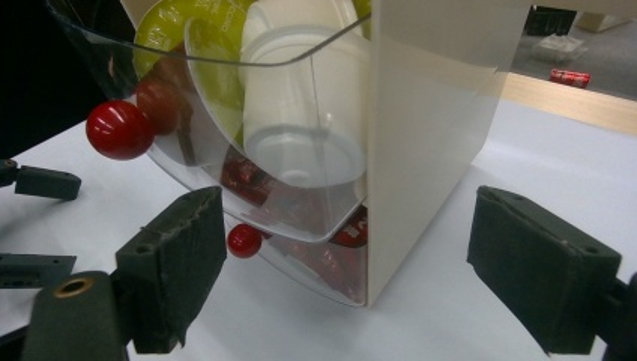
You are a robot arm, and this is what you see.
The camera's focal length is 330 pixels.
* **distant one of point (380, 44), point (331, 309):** point (331, 309)
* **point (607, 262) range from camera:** 0.063 m
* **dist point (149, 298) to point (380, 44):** 0.072 m
